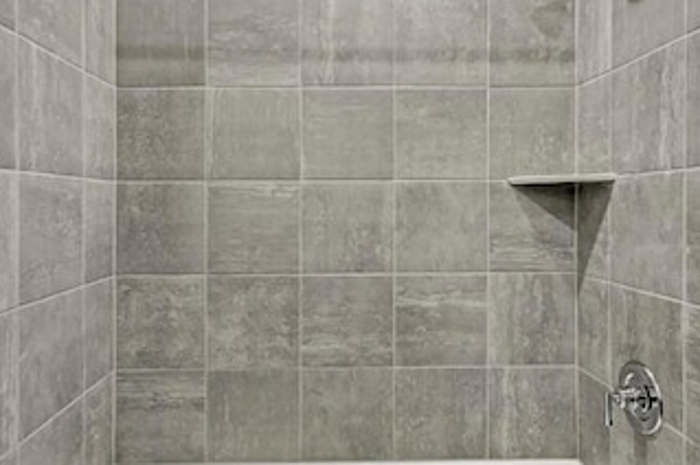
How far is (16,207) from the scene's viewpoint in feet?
4.31

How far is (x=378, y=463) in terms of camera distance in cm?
203

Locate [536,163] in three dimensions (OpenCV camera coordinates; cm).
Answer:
(51, -19, 203)

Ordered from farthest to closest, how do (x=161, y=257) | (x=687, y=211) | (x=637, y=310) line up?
(x=161, y=257), (x=637, y=310), (x=687, y=211)

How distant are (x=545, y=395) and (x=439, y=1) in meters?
1.11

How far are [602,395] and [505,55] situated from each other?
92 centimetres

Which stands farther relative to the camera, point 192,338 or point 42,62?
point 192,338

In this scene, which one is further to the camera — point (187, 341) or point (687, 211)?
point (187, 341)

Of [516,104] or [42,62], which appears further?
[516,104]

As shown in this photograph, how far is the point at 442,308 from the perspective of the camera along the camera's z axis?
6.64 feet

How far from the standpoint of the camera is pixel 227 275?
1991mm

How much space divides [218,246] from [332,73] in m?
0.56

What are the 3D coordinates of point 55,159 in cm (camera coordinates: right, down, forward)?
(-61, -15, 151)

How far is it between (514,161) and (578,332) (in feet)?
1.62

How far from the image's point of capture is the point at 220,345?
2.00 metres

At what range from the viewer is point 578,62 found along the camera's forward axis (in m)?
1.99

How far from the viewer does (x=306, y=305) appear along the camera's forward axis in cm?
201

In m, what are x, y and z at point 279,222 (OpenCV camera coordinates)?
(-0.19, -0.03, 1.99)

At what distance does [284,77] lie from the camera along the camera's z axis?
1.97 metres

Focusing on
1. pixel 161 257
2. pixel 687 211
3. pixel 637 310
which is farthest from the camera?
pixel 161 257

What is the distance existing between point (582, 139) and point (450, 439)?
888 millimetres

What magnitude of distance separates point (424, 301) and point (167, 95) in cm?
89

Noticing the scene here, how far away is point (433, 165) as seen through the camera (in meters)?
2.00
